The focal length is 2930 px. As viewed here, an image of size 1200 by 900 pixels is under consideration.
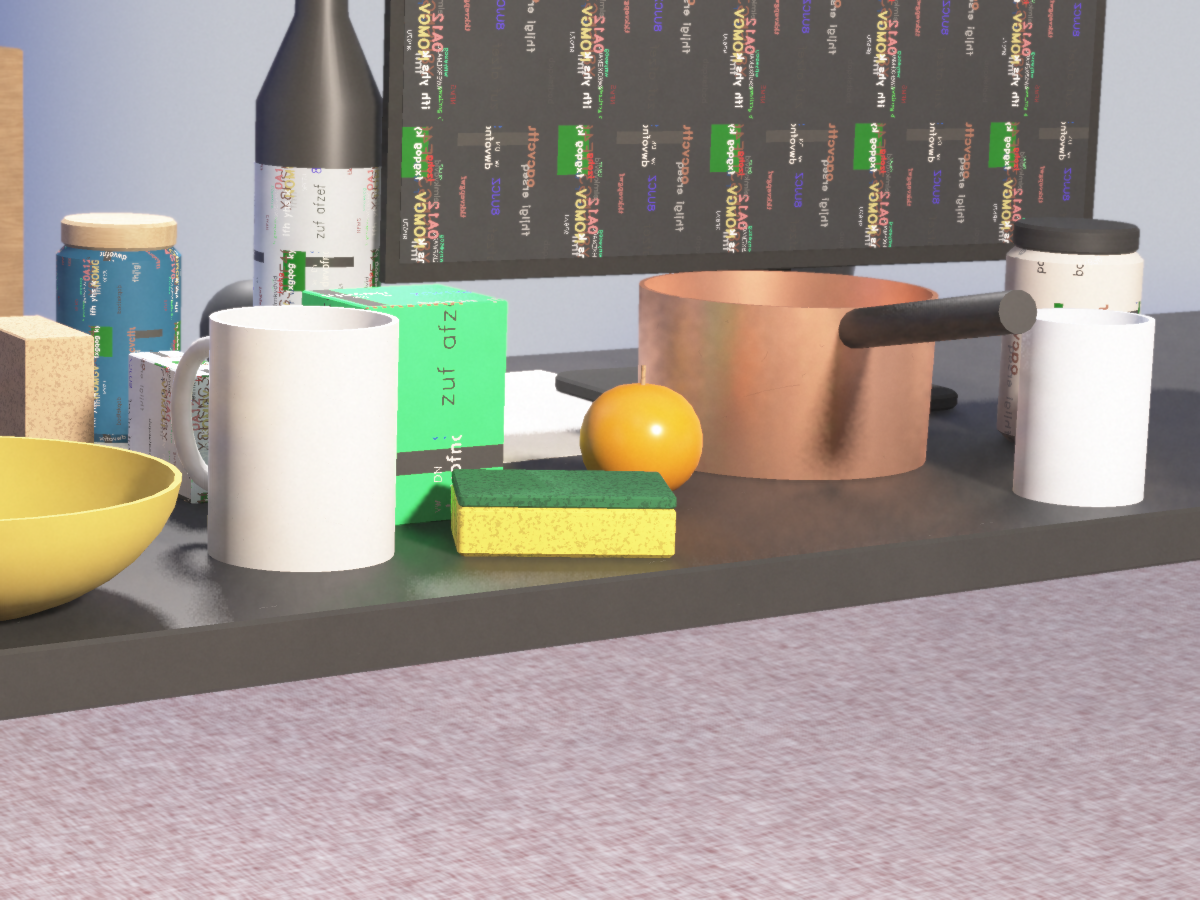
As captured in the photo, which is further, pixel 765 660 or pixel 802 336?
pixel 765 660

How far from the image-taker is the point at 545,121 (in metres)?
1.755

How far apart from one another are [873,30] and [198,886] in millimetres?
2154

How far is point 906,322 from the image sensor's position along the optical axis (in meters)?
1.513

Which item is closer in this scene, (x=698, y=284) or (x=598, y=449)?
(x=598, y=449)

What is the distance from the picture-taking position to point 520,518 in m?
1.377

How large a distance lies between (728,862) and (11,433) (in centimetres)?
256.7

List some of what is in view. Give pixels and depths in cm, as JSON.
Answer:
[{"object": "jar", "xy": [119, 300], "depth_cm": 162.0}, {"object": "sponge", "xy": [562, 513], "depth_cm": 137.9}]

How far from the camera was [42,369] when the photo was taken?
141.9cm

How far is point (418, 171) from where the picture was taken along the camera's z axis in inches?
67.58

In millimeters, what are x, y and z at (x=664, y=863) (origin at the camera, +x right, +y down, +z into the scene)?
(86, 549, 3888)

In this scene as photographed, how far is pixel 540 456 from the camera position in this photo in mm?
1642

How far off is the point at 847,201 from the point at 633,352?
0.242 meters

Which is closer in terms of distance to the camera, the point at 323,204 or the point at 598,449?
the point at 598,449

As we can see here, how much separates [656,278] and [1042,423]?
26.1cm

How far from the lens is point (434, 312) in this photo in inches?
56.49

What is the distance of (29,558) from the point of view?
46.20 inches

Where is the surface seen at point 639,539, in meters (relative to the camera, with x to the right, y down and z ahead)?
(0.019, 0.042, 1.385)
